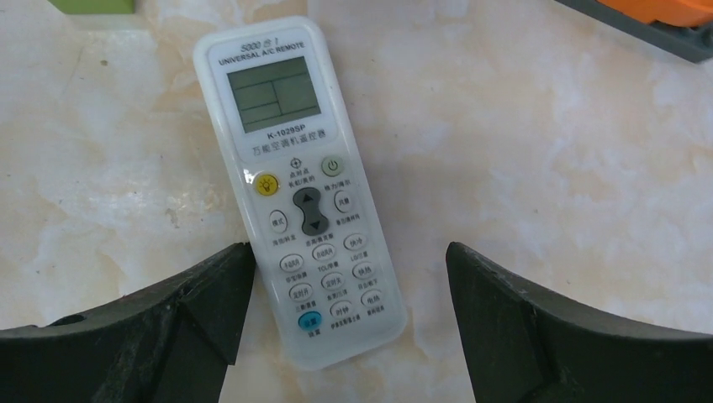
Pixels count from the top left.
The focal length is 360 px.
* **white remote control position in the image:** column 303, row 193
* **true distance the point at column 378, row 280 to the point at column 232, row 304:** 2.1 inches
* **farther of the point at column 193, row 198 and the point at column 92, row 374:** the point at column 193, row 198
